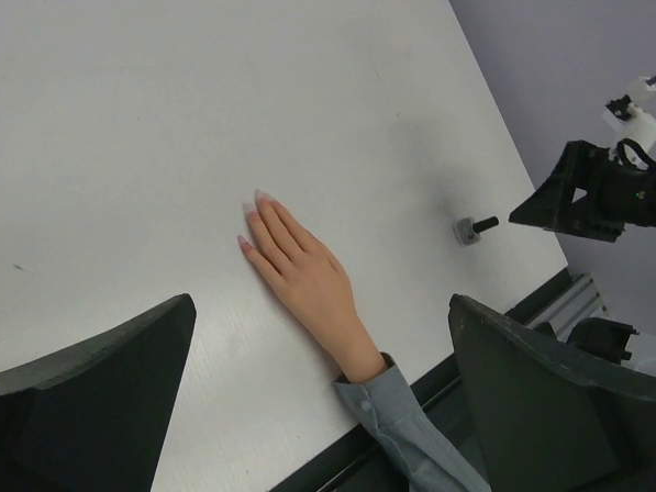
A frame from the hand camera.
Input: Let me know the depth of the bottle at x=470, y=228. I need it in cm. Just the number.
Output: 64.3
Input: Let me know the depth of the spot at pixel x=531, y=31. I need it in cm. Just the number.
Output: 78.6
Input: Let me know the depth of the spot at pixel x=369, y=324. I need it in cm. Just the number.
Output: 51.8
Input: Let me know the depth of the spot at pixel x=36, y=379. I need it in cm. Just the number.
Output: 7.5
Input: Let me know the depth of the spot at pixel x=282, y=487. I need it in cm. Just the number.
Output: 40.8
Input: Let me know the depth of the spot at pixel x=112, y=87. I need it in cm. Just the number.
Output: 42.7
